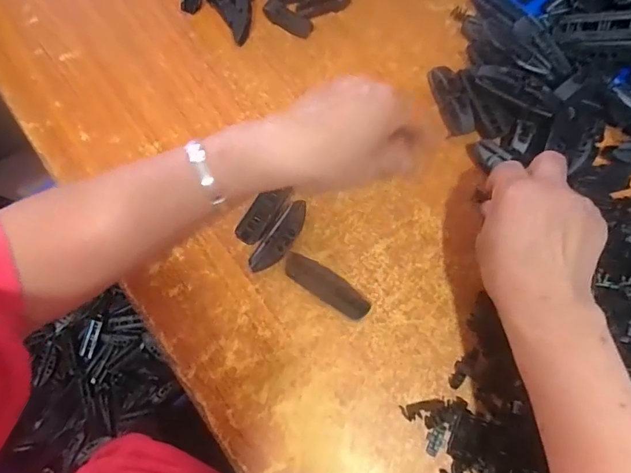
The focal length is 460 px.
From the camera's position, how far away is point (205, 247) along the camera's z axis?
38.7 cm

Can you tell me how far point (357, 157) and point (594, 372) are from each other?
186mm

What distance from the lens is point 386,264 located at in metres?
0.39

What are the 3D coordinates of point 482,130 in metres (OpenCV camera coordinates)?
(0.148, -0.095, 0.422)

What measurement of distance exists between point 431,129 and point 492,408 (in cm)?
24.3

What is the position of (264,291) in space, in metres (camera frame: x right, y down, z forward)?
(-0.043, 0.046, 0.379)

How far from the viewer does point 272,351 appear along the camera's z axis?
0.37 m

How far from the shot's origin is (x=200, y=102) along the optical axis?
1.395 ft

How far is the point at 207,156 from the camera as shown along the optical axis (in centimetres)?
27.9

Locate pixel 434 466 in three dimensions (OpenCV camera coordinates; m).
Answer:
(0.088, 0.171, 0.348)

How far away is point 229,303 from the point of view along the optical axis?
0.37 meters

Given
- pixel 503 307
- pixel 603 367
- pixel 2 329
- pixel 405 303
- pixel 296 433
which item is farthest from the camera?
pixel 405 303

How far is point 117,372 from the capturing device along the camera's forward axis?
732 mm

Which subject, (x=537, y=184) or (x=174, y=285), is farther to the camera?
(x=174, y=285)

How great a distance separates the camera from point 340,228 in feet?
1.31

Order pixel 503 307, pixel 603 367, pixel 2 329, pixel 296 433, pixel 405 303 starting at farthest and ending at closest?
pixel 405 303 > pixel 296 433 > pixel 503 307 > pixel 603 367 > pixel 2 329

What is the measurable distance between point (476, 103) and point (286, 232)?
20.9 cm

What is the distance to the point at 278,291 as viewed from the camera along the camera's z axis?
0.38 meters

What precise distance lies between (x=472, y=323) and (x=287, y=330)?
0.15 meters

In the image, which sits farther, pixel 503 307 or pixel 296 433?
pixel 296 433

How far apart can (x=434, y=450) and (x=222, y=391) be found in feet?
0.54

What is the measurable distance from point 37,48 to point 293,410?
414mm

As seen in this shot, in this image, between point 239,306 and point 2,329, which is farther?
point 239,306
